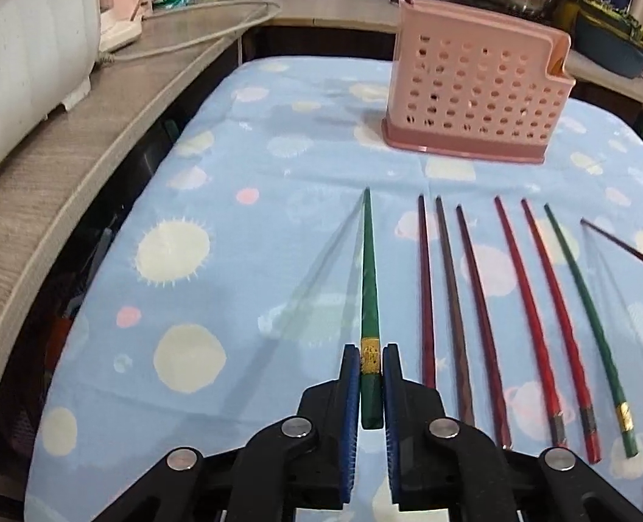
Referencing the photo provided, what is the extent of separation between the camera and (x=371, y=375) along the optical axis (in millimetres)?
119

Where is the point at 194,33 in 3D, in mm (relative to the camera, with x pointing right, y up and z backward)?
(-191, 319, -440)

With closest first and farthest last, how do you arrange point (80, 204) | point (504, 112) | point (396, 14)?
point (80, 204)
point (504, 112)
point (396, 14)

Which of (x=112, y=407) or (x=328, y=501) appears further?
(x=112, y=407)

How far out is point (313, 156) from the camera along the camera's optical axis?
34.6cm

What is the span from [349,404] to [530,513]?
0.054 m

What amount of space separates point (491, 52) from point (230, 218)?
0.868 ft

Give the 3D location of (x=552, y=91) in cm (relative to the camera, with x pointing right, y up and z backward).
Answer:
(22.1, 16.8, -28.7)

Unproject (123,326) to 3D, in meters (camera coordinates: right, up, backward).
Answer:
(-0.137, -0.044, -0.229)

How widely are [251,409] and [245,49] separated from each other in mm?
696

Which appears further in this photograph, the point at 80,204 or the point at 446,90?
the point at 446,90

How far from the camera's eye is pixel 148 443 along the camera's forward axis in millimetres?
181

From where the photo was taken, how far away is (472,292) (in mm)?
248

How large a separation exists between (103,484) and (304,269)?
0.197 meters

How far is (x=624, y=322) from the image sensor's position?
0.735ft

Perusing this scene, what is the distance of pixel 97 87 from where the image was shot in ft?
1.101

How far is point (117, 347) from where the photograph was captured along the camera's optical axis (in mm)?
219

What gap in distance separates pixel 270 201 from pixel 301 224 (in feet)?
0.125

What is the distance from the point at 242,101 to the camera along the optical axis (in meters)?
0.418

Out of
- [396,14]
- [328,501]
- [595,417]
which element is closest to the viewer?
[328,501]

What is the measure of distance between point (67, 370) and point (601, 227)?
467 millimetres

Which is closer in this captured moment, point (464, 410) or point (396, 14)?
point (464, 410)

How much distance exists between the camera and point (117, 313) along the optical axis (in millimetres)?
235
